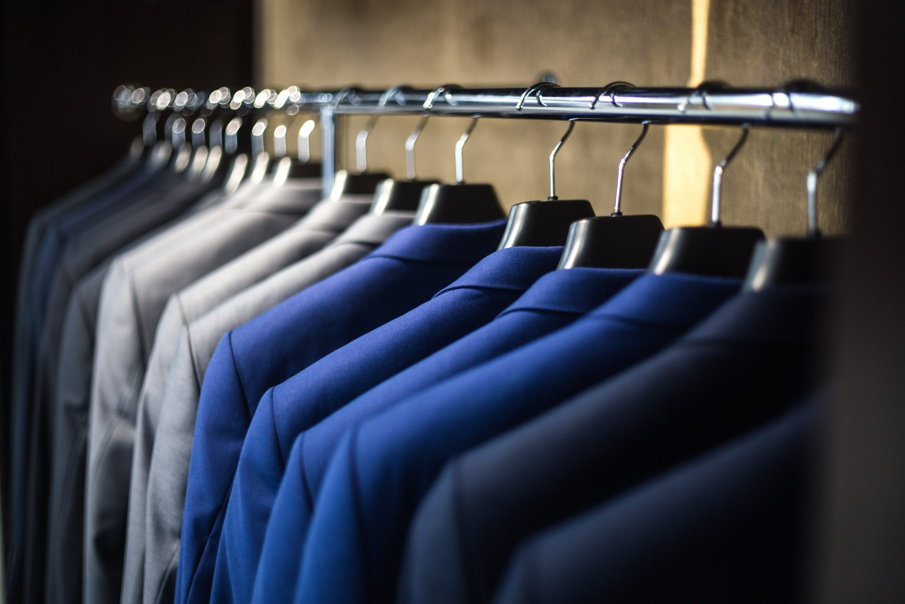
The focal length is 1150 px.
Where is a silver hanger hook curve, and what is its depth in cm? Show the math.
Location: (813, 185)
Edges: (807, 235), (837, 128)
Size in the image = √((837 − 807)² + (235 − 128)²) = 111 px
Actual size ≈ 8.3 cm
Depth = focal length × actual size / size in the image = 1150 × 8.3 / 111 = 86.0 cm
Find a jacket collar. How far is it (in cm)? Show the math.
Location: (669, 300)
Edges: (587, 316), (739, 287)
Size in the image = √((739 − 587)² + (316 − 287)²) = 155 px
Actual size ≈ 11.8 cm
Depth = focal length × actual size / size in the image = 1150 × 11.8 / 155 = 87.5 cm
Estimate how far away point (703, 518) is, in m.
0.724
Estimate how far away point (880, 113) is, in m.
0.647
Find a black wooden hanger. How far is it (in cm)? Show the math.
Location: (548, 210)
Edges: (538, 246), (553, 83)
Size in the image = √((553 − 538)² + (246 − 83)²) = 164 px
Actual size ≈ 16.0 cm
Depth = focal length × actual size / size in the image = 1150 × 16.0 / 164 = 112.2 cm
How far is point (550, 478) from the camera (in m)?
0.781
